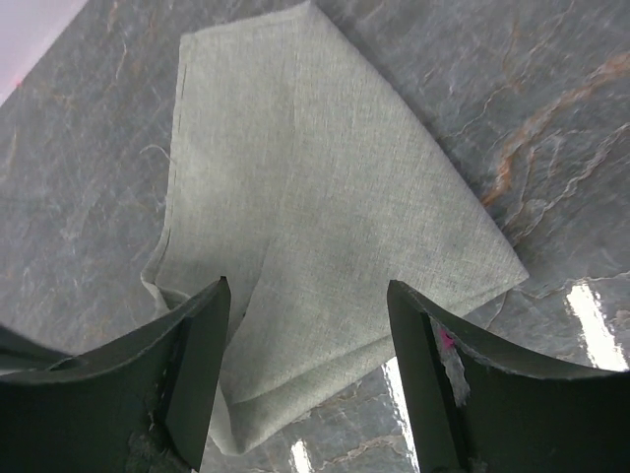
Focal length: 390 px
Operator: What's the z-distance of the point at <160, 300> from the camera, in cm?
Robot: The point at <160, 300> sits about 38 cm away.
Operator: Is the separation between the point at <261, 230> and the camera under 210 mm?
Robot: no
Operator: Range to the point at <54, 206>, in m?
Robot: It's 0.51 m away.
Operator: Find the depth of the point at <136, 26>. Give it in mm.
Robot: Looks like 424 mm.
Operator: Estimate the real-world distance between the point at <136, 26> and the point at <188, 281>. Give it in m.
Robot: Roughly 0.29 m in a straight line.
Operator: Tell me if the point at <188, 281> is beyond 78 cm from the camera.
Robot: no
